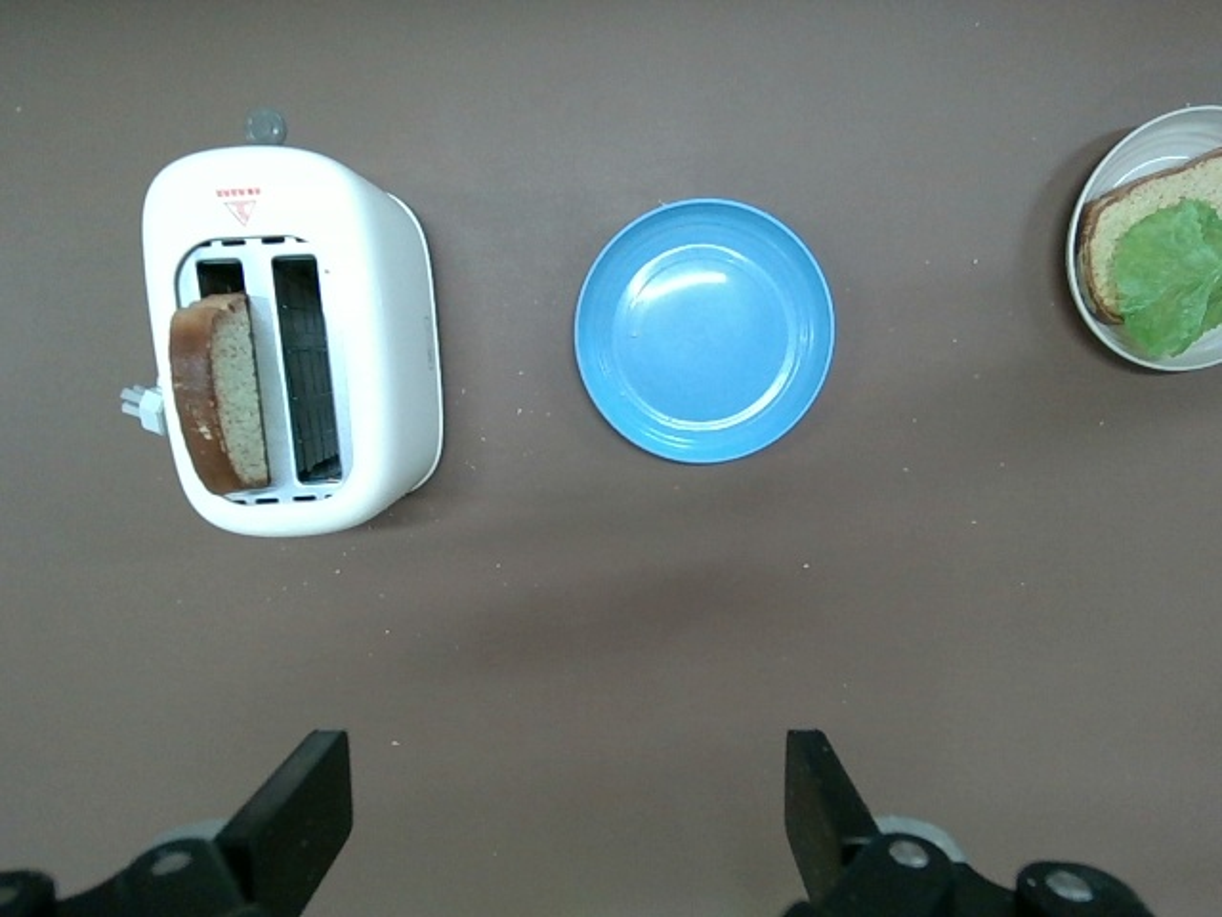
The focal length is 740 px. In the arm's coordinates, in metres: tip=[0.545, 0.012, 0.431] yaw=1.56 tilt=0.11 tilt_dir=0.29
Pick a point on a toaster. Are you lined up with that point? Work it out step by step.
Toaster: at (273, 224)
Going straight down, the gripper lands at: (587, 441)
Gap right in the image ≈ -0.168 m
Gap up in the image ≈ 0.150 m
Image right, in the arm's axes = (cos(yaw), sin(yaw)) = (cos(1.56), sin(1.56)) = (0.011, 1.000)
Image up, in the arm's axes = (-sin(yaw), cos(yaw)) = (-1.000, 0.011)
Move = gap right × image right + gap up × image up = -0.168 × (0.011, 1.000) + 0.150 × (-1.000, 0.011) = (-0.152, -0.166) m
Goal = tip + move = (0.545, 0.012) + (-0.152, -0.166) = (0.393, -0.154) m
Distance to move = √((-0.152)² + (-0.166)²) = 0.225 m
Lined up (within 0.02 m)? 0.225 ≥ 0.02, so no
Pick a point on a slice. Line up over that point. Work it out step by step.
Slice: at (214, 373)
Going straight down, the gripper lands at: (587, 441)
Gap right in the image ≈ -0.182 m
Gap up in the image ≈ 0.072 m
Image right, in the arm's axes = (cos(yaw), sin(yaw)) = (cos(1.56), sin(1.56)) = (0.011, 1.000)
Image up, in the arm's axes = (-sin(yaw), cos(yaw)) = (-1.000, 0.011)
Move = gap right × image right + gap up × image up = -0.182 × (0.011, 1.000) + 0.072 × (-1.000, 0.011) = (-0.074, -0.181) m
Goal = tip + move = (0.545, 0.012) + (-0.074, -0.181) = (0.471, -0.169) m
Distance to move = √((-0.074)² + (-0.181)²) = 0.196 m
Lined up already (within 0.02 m)? 0.196 ≥ 0.02, so no
